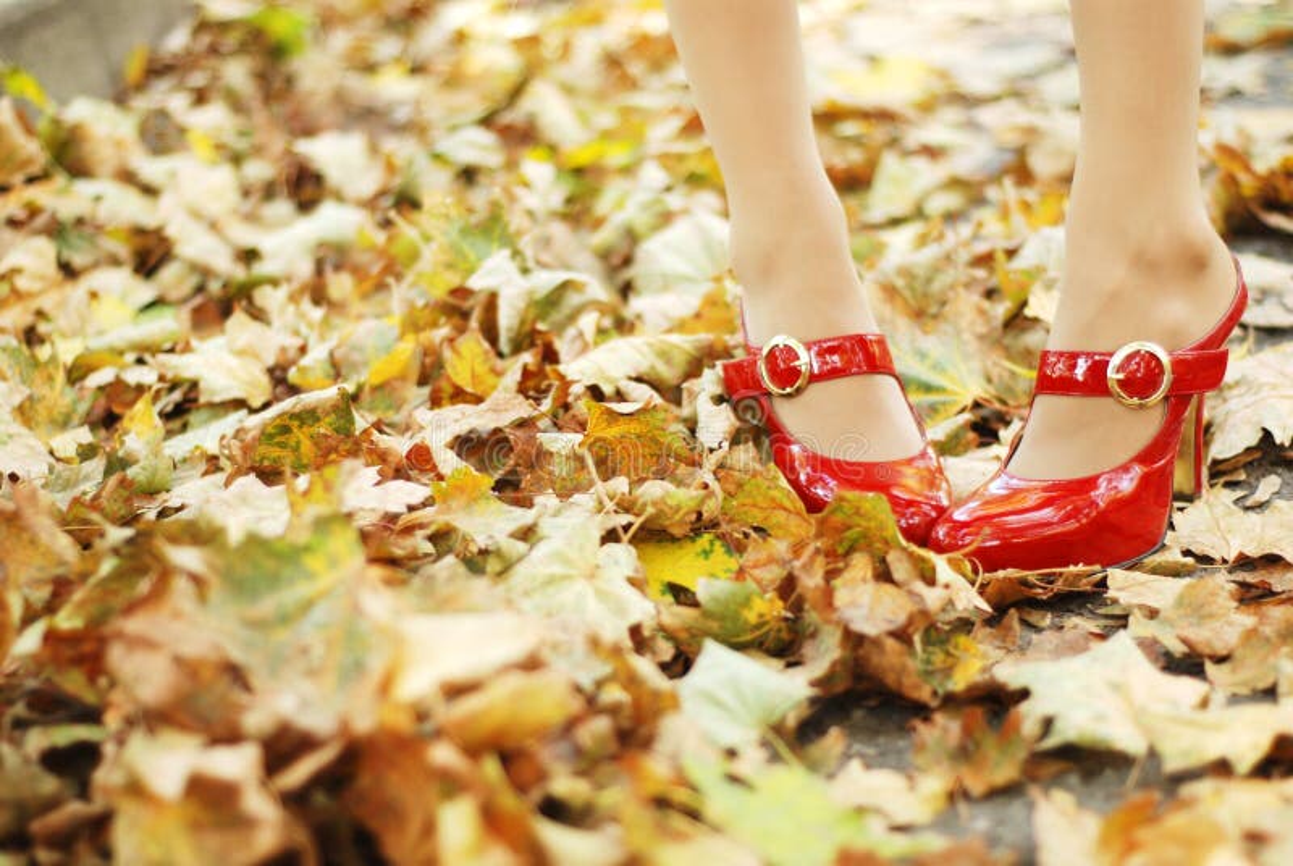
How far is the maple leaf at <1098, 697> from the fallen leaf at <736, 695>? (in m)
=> 0.151
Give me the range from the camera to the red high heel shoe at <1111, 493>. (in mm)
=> 868
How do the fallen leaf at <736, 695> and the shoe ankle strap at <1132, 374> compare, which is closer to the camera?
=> fallen leaf
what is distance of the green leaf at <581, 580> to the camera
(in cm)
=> 77.8
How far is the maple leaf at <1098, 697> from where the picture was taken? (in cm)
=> 71.9
